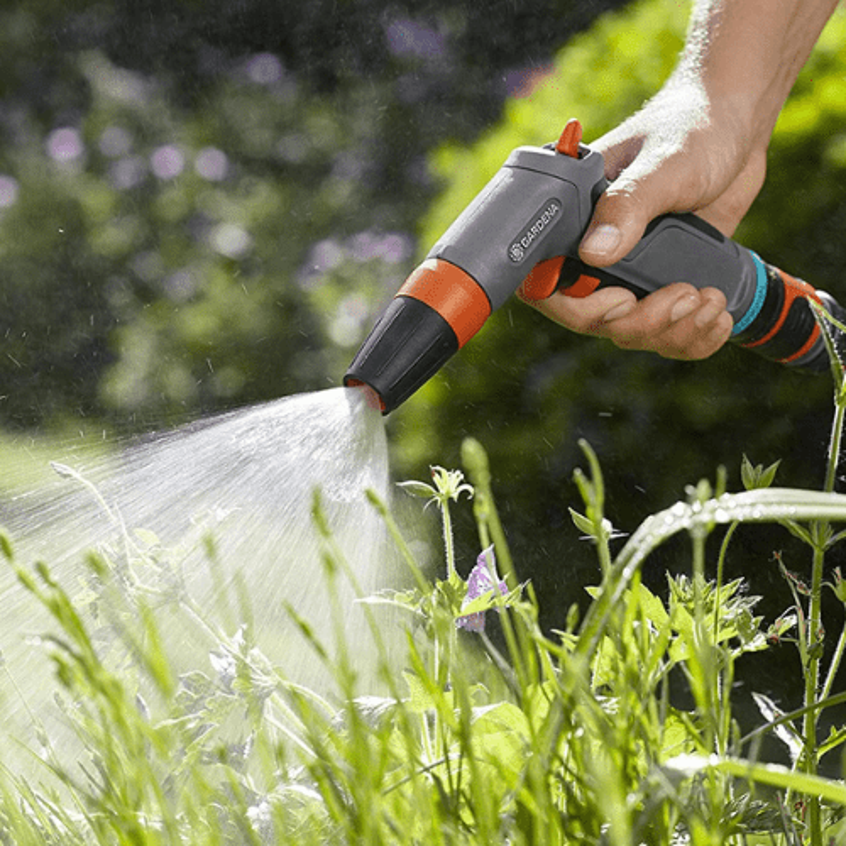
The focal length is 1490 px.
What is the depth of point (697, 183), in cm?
81.3
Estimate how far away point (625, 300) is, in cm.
79.1
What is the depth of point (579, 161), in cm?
71.6
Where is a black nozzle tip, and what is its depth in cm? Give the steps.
Location: (401, 352)
Edge pixels: (369, 390), (437, 312)
Size in pixels = sqrt((437 - 369)^2 + (390 - 312)^2) = 103 px
Actual size: about 4.5 cm
Depth = focal length * actual size / size in pixels = 1490 * 4.5 / 103 = 65.1 cm
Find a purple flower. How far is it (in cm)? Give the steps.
Location: (479, 589)
Edge pixels: (467, 630), (493, 549)
Size in pixels = sqrt((493 - 467)^2 + (630 - 549)^2) = 85 px
Actual size: about 2.9 cm
Depth = focal length * actual size / size in pixels = 1490 * 2.9 / 85 = 50.8 cm
